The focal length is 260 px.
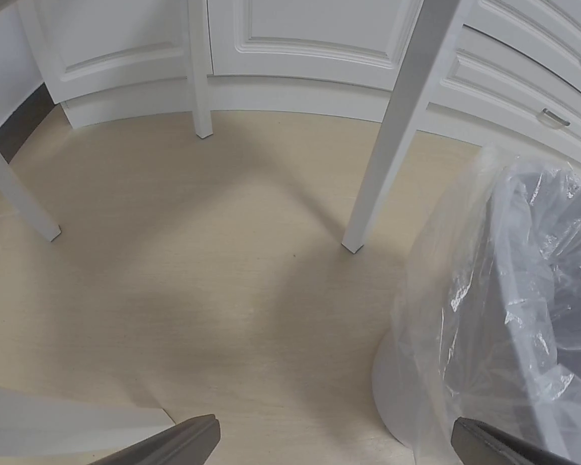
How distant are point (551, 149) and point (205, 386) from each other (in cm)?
98.3

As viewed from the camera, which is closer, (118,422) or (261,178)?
(118,422)

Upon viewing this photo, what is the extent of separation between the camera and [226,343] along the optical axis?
0.28 m

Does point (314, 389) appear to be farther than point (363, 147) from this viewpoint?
No

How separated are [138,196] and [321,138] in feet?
1.17

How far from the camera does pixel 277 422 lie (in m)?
0.23

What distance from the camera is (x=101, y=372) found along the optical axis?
25.4 cm

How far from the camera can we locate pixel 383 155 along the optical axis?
236mm

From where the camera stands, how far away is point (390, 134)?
0.720 feet

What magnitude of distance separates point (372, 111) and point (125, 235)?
0.54 m

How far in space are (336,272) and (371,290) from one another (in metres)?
0.05

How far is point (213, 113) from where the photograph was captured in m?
0.57

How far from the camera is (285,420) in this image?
9.04 inches

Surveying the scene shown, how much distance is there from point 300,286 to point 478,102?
579mm

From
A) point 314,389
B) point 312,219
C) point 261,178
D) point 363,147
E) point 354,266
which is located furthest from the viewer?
point 363,147

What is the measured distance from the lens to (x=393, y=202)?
1.414 ft

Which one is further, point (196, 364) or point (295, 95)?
point (295, 95)

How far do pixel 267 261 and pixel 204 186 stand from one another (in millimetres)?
181

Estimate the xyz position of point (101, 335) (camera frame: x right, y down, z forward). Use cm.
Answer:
(-24.8, 11.7, 28.2)

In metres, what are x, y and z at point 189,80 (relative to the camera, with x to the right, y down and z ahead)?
(-0.175, -0.263, 0.425)

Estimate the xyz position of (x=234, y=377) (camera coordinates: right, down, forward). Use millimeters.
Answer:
(-67, 156, 259)

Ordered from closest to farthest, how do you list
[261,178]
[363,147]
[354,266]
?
1. [354,266]
2. [261,178]
3. [363,147]

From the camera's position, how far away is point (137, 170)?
18.18 inches
